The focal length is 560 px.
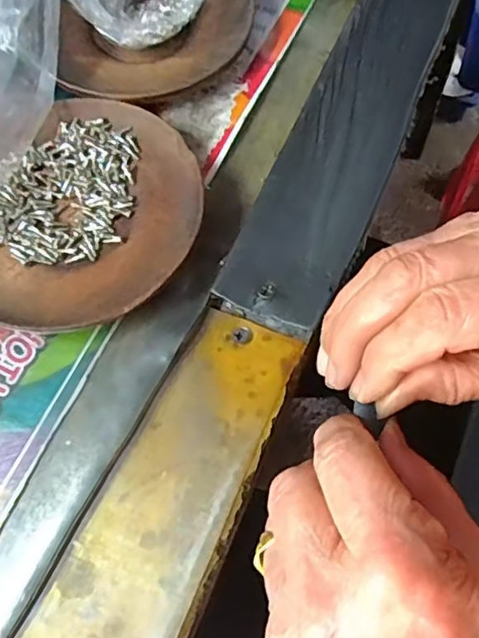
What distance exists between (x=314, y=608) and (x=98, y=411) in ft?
0.405

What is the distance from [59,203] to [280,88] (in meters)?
0.126

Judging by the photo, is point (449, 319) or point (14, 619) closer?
point (449, 319)

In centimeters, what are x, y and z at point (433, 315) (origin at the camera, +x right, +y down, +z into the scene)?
(6.0, -0.1, 16.6)

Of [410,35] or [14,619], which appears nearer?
[14,619]

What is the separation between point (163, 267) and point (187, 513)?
0.325ft

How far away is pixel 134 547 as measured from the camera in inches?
8.42

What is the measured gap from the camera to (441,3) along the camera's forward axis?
29.6cm

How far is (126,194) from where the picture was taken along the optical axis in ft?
0.864

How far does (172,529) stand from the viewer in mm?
214

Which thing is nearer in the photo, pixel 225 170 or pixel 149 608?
pixel 149 608

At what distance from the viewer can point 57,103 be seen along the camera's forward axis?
277 mm

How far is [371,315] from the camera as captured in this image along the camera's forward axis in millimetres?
180

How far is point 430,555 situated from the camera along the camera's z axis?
13.2cm

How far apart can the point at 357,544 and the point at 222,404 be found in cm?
10.1

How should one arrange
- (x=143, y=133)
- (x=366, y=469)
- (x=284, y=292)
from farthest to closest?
1. (x=143, y=133)
2. (x=284, y=292)
3. (x=366, y=469)

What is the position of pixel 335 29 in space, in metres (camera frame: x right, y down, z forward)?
(0.054, -0.158, 0.302)

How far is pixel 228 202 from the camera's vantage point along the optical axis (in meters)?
0.266

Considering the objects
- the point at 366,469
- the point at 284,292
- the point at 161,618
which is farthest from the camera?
the point at 284,292

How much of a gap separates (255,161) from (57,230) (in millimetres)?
97

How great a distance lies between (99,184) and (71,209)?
0.055 ft

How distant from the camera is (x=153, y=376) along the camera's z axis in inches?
9.17

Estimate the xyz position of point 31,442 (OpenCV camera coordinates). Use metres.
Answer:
(-0.081, 0.049, 0.232)
